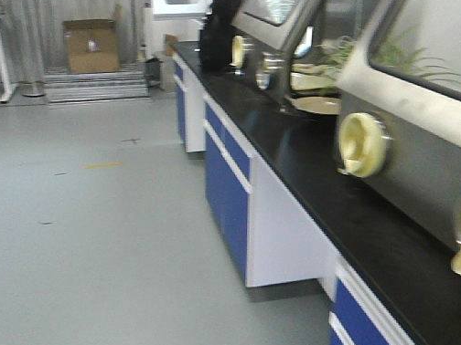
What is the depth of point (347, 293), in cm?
96.9
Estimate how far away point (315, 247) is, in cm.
185.9
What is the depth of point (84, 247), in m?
2.219
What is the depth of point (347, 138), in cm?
116.0
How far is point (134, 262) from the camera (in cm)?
209.3
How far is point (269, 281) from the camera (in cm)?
190.1
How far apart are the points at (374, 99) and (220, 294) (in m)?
1.187
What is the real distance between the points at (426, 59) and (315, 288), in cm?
103.6
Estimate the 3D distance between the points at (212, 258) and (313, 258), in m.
0.479
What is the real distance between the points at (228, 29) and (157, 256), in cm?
120.1
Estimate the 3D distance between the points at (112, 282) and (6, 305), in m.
0.450
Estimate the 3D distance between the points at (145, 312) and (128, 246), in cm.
40.6
